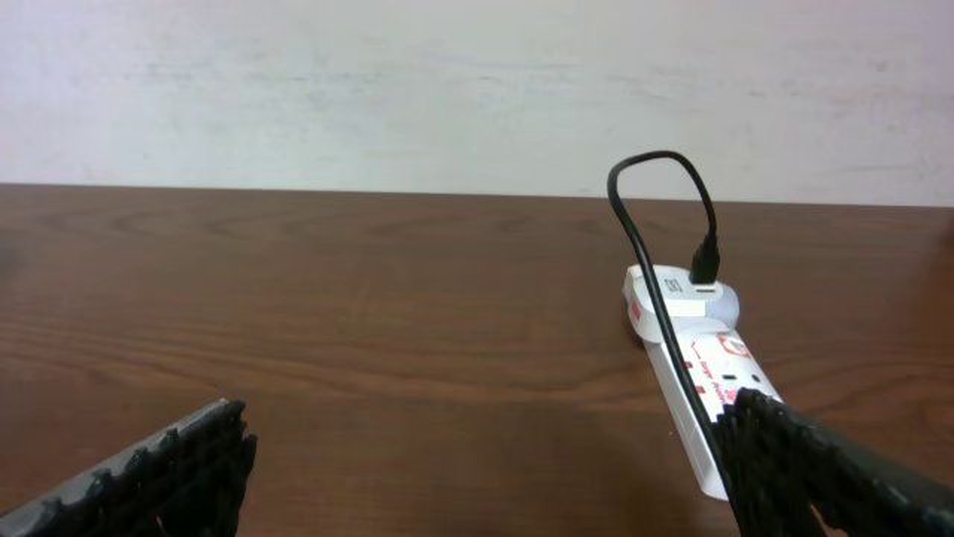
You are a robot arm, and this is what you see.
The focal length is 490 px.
Is the tool tip left of the white adapter at (x=723, y=367)?

Yes.

Project the fingertip-to-white adapter at (x=723, y=367) vector onto the approach axis: how long is it? In centimeters, please. Round it. Digits only.

18

